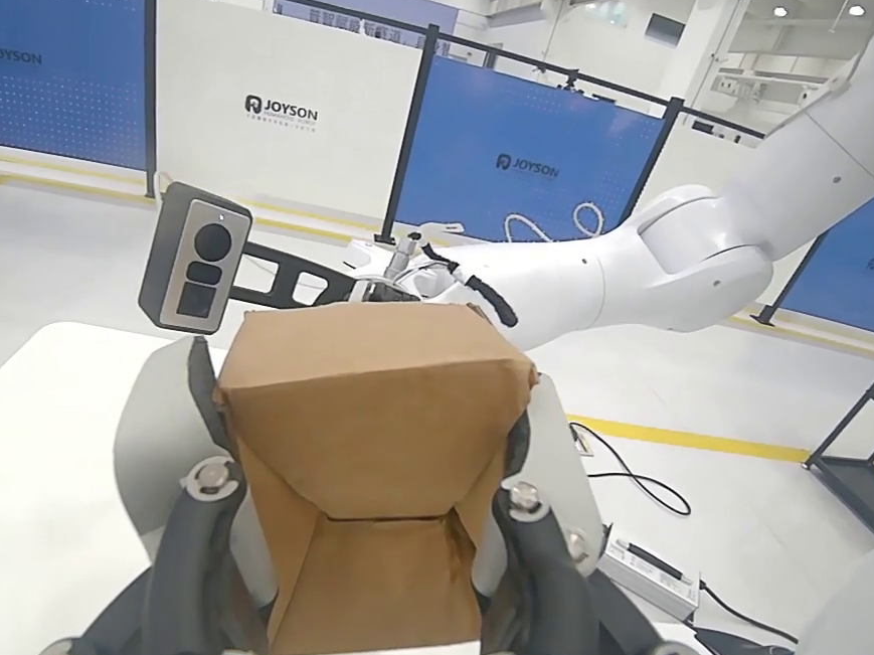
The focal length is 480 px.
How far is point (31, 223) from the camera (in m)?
2.182
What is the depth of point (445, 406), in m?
0.119
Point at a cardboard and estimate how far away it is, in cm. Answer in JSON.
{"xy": [367, 418], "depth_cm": 12.0}
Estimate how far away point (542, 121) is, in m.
2.608
